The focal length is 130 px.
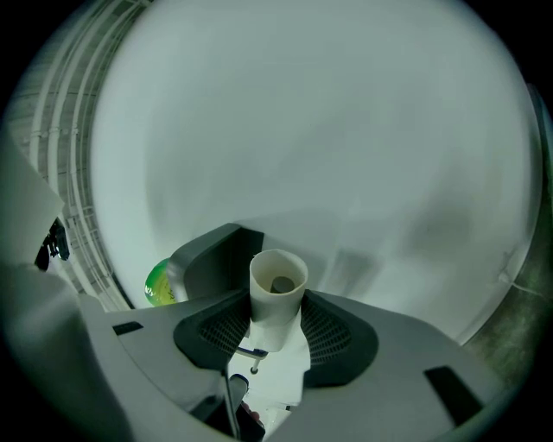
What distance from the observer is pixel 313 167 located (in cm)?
11.9

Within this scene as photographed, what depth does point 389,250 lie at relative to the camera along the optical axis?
0.402 ft

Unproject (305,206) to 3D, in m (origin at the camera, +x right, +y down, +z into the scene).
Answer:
(0.030, -0.017, 0.133)

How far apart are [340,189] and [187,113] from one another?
0.217 m

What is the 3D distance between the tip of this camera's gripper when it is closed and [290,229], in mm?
65

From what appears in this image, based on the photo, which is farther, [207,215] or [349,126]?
[207,215]

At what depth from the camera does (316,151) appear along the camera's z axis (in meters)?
0.113

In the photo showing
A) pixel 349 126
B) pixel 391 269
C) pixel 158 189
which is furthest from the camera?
pixel 158 189

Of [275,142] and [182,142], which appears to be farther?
[182,142]

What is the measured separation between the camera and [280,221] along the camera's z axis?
5.73 inches

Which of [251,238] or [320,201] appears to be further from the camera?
[251,238]

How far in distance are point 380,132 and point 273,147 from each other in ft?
0.353

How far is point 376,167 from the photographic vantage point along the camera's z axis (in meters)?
0.102

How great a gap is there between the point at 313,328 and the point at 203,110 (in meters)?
0.246

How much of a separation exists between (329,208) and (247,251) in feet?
0.365

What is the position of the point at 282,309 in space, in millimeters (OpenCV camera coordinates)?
(4, 53, 71)

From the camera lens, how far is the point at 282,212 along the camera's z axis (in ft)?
0.465

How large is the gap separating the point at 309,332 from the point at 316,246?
88mm

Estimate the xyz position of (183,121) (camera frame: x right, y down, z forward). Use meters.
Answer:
(-0.127, -0.140, 0.130)

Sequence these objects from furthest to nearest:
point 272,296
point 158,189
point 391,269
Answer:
point 158,189, point 391,269, point 272,296

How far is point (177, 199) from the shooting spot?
0.566 feet

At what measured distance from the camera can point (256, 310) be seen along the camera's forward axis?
0.261 feet

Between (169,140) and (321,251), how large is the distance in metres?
0.263

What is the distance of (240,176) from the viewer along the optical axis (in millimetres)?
139

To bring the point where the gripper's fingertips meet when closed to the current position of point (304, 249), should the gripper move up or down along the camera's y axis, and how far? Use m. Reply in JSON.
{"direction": "up", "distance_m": 0.023}

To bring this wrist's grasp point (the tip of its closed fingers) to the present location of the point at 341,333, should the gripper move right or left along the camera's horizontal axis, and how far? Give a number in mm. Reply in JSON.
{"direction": "right", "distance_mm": 38}

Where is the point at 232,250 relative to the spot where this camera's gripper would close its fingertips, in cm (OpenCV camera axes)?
(-5.2, -1.6, 6.1)
